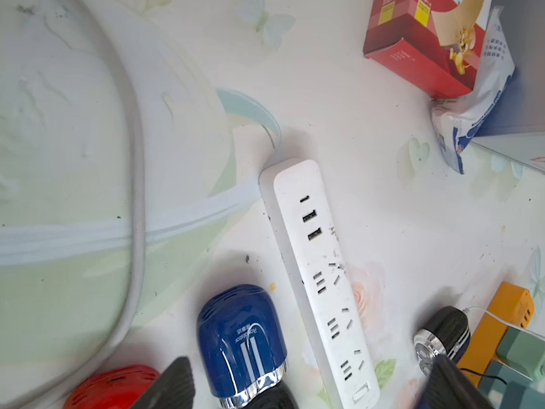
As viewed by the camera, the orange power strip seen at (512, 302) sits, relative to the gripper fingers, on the right.
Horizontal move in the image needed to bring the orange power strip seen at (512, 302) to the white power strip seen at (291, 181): left.
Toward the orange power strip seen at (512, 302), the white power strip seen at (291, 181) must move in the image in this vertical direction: down.
